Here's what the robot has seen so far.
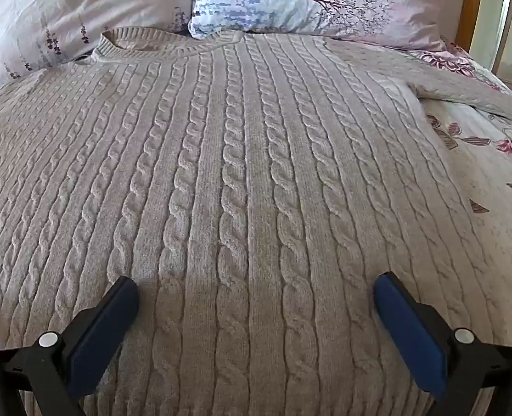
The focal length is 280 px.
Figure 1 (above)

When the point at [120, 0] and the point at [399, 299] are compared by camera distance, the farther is the point at [120, 0].
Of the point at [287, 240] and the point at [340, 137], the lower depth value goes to the point at [287, 240].
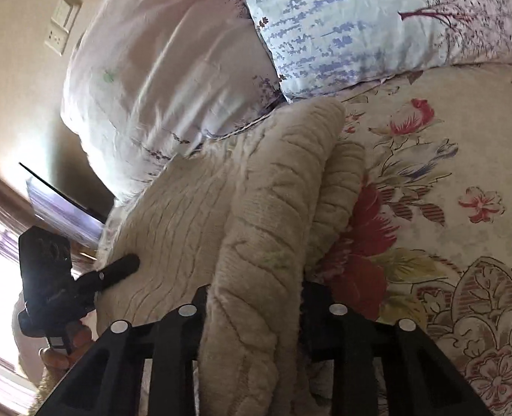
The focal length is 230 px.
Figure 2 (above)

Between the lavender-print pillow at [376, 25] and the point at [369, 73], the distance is 0.05 m.
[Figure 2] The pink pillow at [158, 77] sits 0.24 m from the camera.
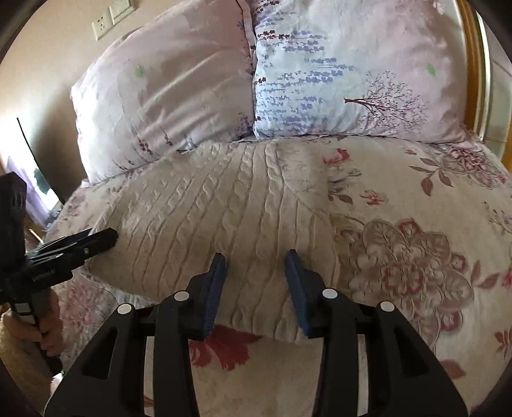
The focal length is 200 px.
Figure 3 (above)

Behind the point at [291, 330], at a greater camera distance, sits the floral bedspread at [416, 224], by 0.05 m.
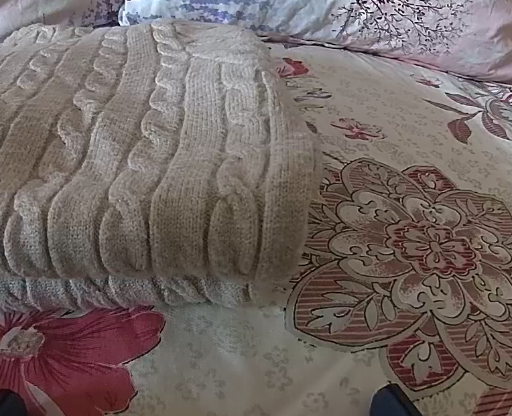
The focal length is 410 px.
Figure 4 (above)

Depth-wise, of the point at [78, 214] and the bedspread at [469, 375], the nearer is the point at [78, 214].
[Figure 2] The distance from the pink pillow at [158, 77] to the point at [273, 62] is 0.14 m.
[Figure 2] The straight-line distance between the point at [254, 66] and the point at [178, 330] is 0.26 m.
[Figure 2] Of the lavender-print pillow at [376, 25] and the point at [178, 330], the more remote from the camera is the lavender-print pillow at [376, 25].
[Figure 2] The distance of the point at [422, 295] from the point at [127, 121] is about 0.38 m.
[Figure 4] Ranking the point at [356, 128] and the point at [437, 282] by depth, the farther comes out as the point at [356, 128].
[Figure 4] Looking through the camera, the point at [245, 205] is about 0.09 m away.
